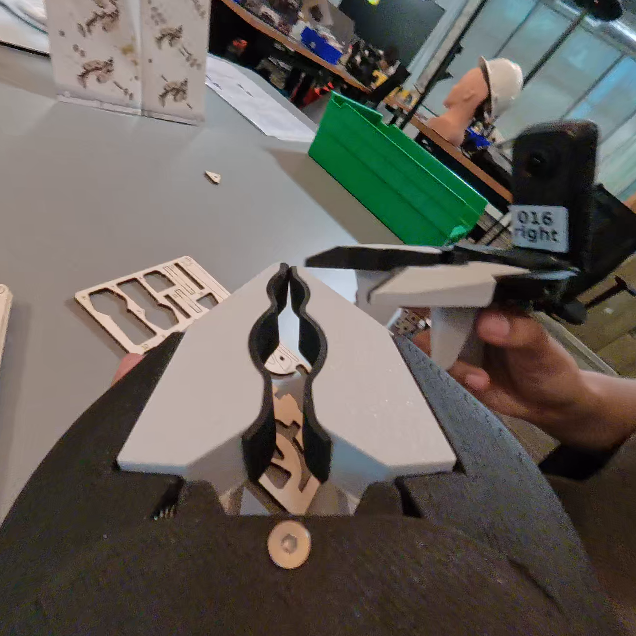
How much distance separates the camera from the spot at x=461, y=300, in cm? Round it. 18 cm.
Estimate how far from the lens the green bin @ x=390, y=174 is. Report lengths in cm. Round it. 55 cm.
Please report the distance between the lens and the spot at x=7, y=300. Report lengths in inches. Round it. 6 in.
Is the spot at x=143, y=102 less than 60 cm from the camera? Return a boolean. True
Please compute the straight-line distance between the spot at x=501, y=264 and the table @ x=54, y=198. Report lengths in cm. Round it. 29 cm.
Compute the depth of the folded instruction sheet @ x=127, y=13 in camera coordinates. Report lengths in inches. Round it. 13 in.
